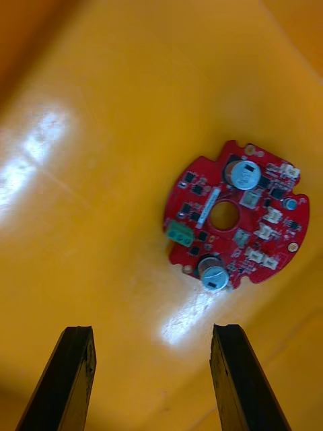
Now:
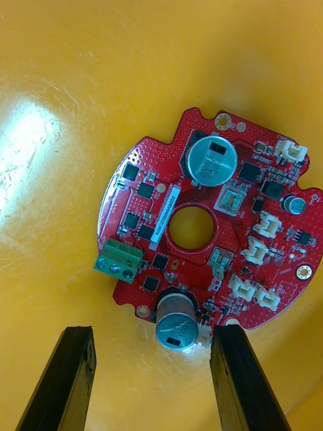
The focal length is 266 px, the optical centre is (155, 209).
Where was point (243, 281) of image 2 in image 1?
[255, 251]
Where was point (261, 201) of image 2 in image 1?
[269, 200]
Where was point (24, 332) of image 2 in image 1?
[104, 281]
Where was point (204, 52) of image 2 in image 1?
[241, 105]
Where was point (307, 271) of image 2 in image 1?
[294, 246]
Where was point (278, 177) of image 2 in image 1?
[281, 186]
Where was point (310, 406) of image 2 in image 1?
[289, 345]
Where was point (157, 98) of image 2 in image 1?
[209, 132]
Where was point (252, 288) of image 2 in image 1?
[260, 255]
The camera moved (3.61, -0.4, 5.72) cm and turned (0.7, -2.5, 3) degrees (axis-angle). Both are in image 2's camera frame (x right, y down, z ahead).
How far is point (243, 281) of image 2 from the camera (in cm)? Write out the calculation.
Same point in image 1: (255, 251)
Lens distortion: small
With the camera's turn undone = (255, 251) rotated by (-0.7, 2.5, -3) degrees = (271, 249)
Disparity in y = 249 - 281 = -32 px
Pixels from centre = 249 - 209 = 40 px
Depth = (focal length * move down - pixels from centre * move ahead) / disparity = (266 * (-0.4) - 40 * 5.72) / (-32) = (-106.4 - 228.8) / (-32) = -335.2 / (-32) = 10.5 cm
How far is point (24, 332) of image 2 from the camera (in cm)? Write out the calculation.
Same point in image 1: (104, 281)
Lens distortion: small
With the camera's turn undone = (104, 281) rotated by (-0.7, 2.5, -3) degrees = (120, 286)
Disparity in x = 120 - 24 = 96 px
Pixels from centre = 120 - 155 = -35 px
Depth = (focal length * move right - pixels from centre * move ahead) / disparity = (266 * 3.61 - (-35) * 5.72) / 96 = (960.26 - (-200.2)) / 96 = 1160.46 / 96 = 12.1 cm
